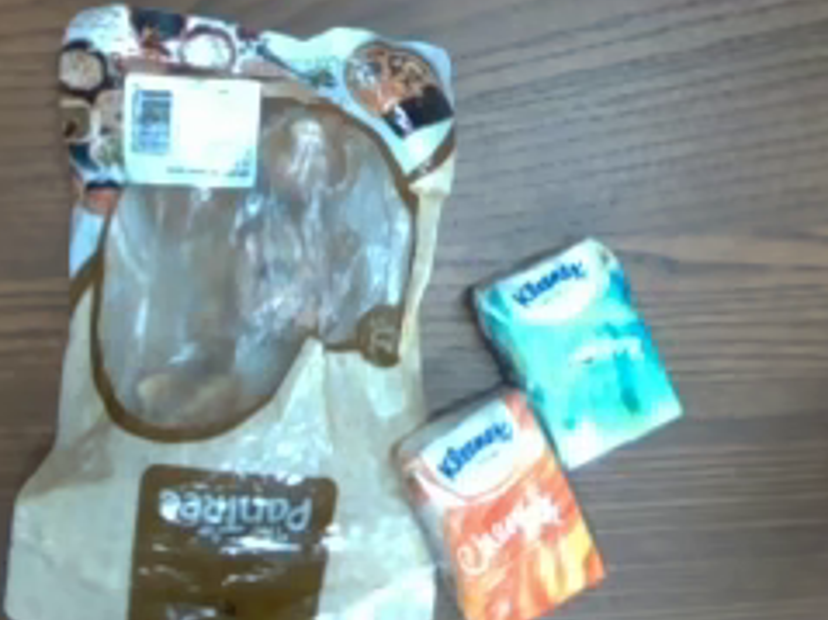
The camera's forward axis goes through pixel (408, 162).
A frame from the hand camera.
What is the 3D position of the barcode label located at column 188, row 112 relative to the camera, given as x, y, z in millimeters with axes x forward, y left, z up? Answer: (410, 80, 18)
